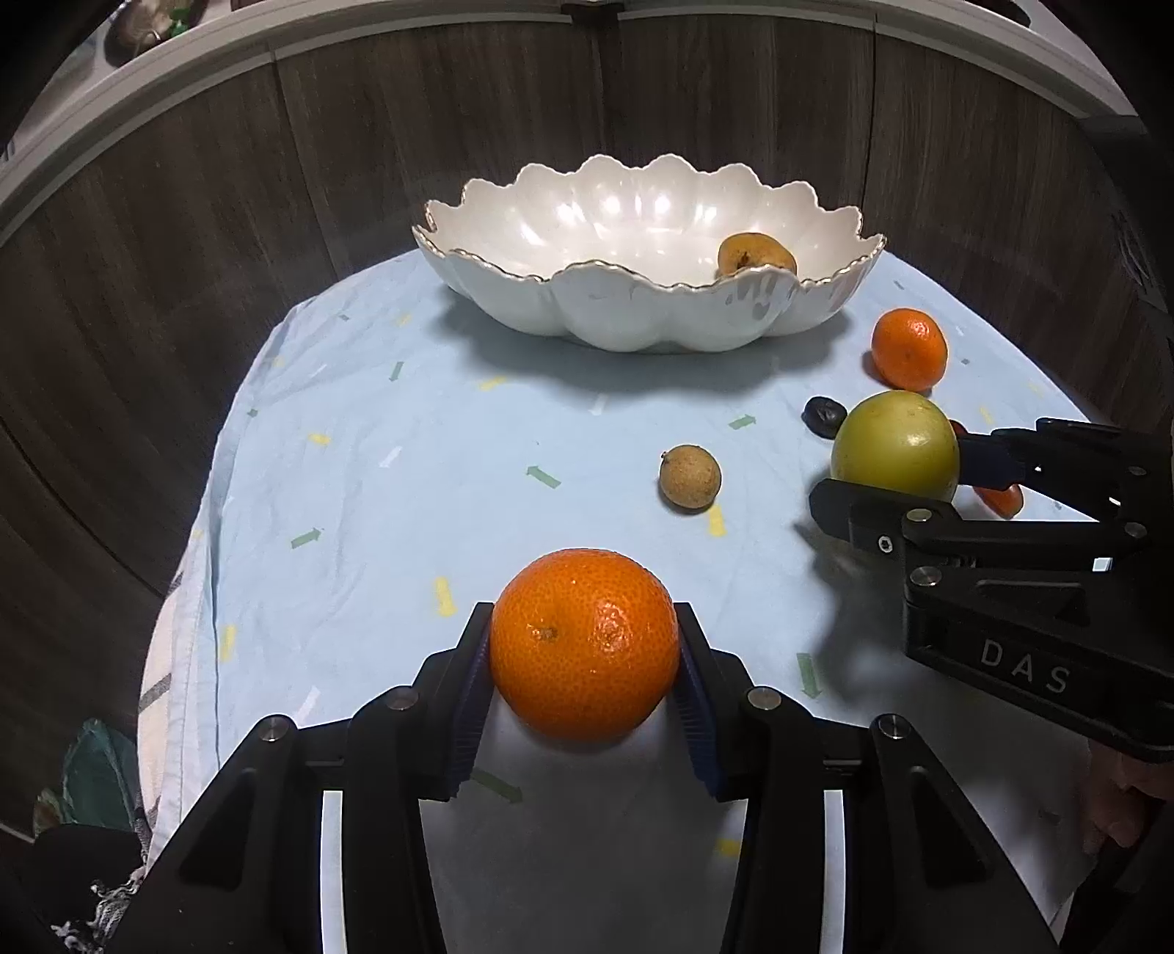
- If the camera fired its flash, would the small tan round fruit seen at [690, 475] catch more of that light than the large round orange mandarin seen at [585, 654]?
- No
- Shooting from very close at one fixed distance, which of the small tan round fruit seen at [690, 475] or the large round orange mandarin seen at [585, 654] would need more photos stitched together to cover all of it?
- The large round orange mandarin
